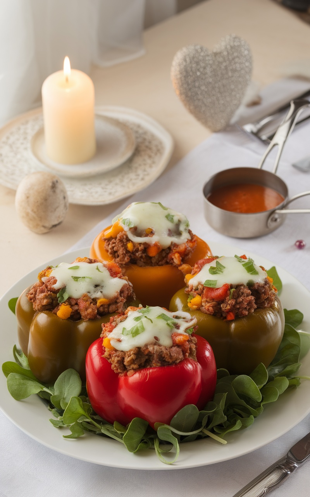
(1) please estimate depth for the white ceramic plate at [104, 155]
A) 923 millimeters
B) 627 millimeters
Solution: A
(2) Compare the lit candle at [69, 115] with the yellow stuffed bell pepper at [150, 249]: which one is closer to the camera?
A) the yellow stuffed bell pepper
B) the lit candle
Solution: A
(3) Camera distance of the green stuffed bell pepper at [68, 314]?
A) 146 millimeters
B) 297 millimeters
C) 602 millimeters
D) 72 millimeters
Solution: C
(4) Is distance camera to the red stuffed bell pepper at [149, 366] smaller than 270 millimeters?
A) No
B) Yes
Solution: A
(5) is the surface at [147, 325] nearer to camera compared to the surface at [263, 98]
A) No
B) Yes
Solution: B
